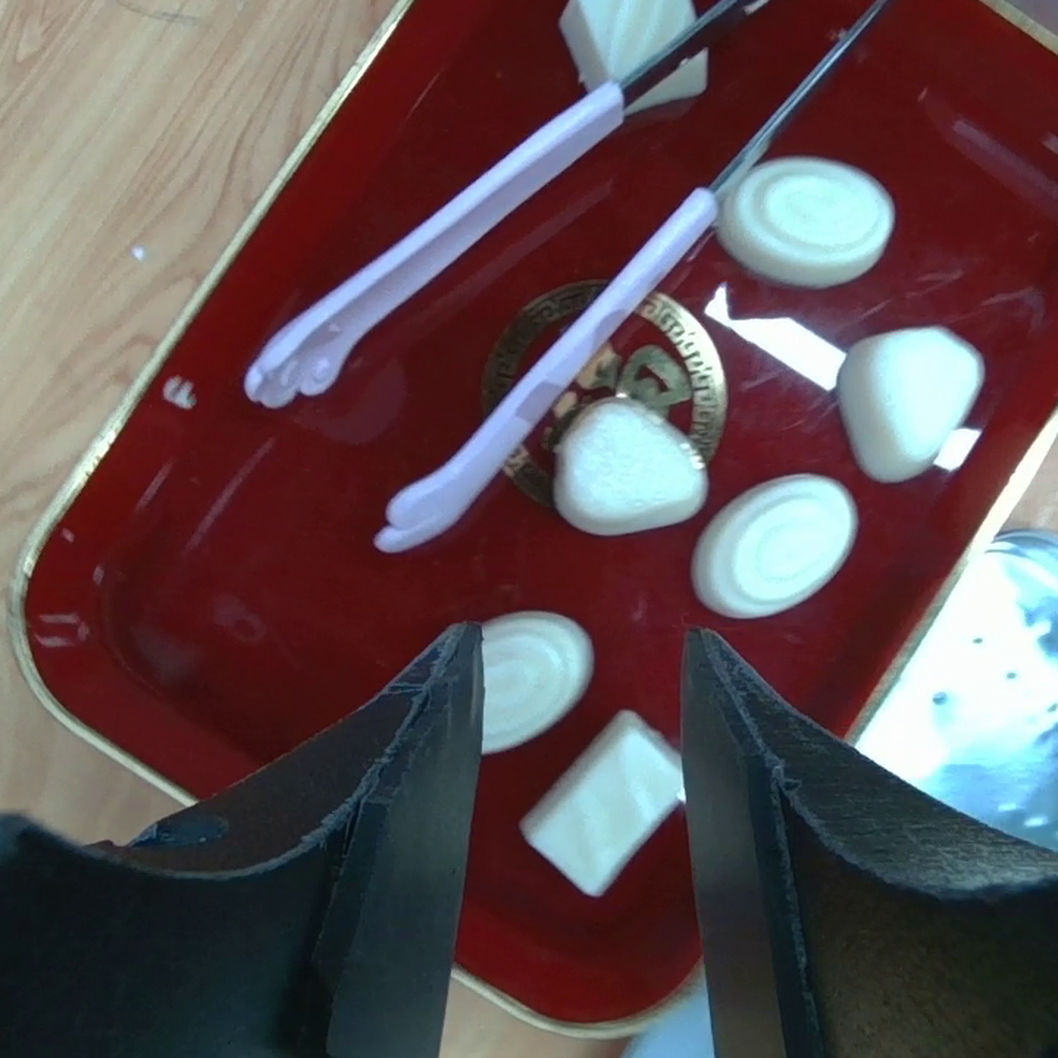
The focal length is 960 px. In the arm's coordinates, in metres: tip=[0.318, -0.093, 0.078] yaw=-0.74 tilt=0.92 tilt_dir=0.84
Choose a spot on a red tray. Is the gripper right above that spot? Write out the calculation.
Red tray: pixel (218, 619)
Where the gripper would land: (584, 638)
Gap right in the picture ~ -0.082 m
Gap up in the picture ~ 0.002 m
Picture right, in the arm's axes = (cos(yaw), sin(yaw)) = (cos(-0.74), sin(-0.74)) = (0.738, -0.674)
Picture up, in the arm's axes = (-sin(yaw), cos(yaw)) = (0.674, 0.738)
Move = gap right * picture right + gap up * picture up = -0.082 * (0.738, -0.674) + 0.002 * (0.674, 0.738) = (-0.059, 0.057) m
Goal = tip + move = (0.318, -0.093) + (-0.059, 0.057) = (0.259, -0.036) m
Length of the move = sqrt((-0.059)**2 + 0.057**2) = 0.082 m
Lined up (within 0.02 m)? 0.082 >= 0.02, so no
